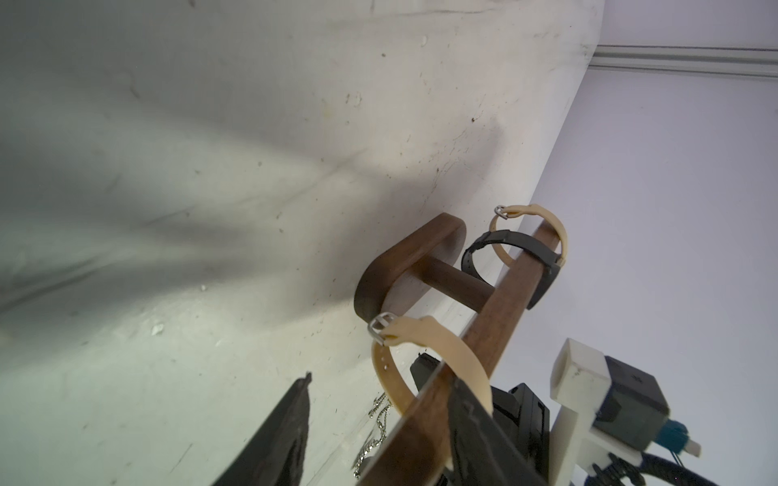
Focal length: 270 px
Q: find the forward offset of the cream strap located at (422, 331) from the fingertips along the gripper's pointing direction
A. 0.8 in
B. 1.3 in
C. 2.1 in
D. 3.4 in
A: B
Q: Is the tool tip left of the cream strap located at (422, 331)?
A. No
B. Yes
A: B
